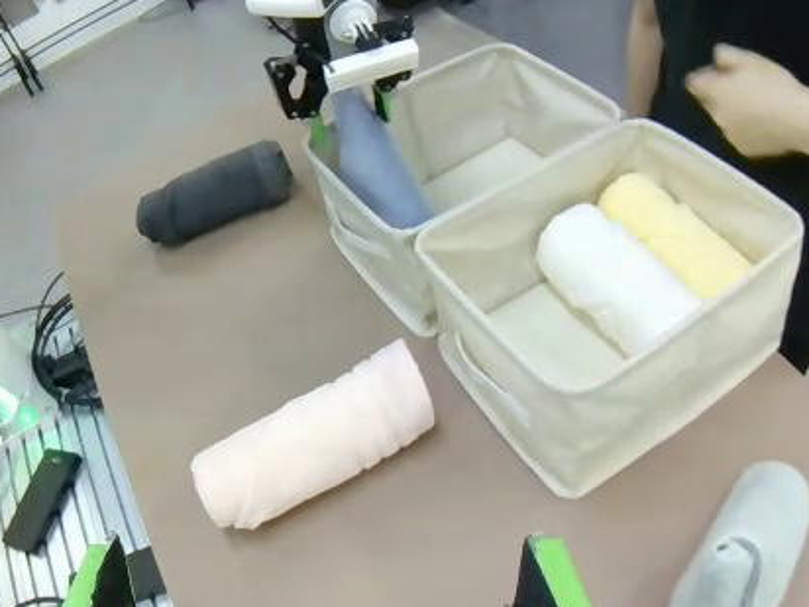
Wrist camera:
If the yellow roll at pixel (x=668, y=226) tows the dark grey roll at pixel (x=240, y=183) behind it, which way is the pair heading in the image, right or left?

Right

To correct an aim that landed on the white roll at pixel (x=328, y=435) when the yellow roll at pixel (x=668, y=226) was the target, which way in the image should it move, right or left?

Right

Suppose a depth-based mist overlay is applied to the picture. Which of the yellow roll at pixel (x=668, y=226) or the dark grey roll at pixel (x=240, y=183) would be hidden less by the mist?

The yellow roll

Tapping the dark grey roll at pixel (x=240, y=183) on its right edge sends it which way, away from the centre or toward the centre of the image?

Away from the centre

